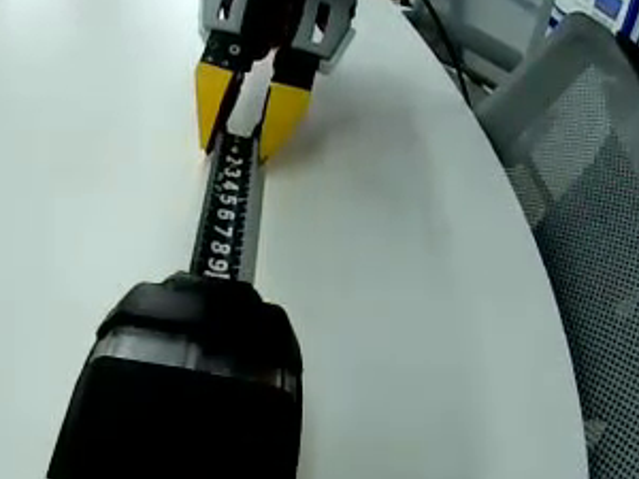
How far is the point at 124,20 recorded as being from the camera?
1.315ft

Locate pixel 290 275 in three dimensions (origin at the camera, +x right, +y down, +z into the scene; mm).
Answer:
(-13, 17, 209)

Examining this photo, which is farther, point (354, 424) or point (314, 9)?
point (314, 9)

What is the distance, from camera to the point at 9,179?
0.21 meters

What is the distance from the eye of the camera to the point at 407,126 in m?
0.34

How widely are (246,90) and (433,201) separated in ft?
0.50

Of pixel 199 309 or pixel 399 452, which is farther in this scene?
pixel 399 452

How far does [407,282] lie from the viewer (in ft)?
0.75

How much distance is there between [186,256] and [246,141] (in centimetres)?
8.9

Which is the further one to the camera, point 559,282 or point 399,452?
point 559,282

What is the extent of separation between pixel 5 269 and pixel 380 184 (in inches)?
8.42

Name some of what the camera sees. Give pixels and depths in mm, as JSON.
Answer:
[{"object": "blade", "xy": [228, 220], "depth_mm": 211}, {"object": "tape measure", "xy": [173, 452], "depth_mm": 59}]

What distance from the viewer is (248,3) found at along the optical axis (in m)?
0.23

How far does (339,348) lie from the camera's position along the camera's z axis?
190 millimetres

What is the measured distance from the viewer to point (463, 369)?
202 mm

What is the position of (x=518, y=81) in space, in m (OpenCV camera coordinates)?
(0.188, -0.147, 0.364)

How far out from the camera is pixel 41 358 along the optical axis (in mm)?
147

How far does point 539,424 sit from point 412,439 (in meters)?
0.08
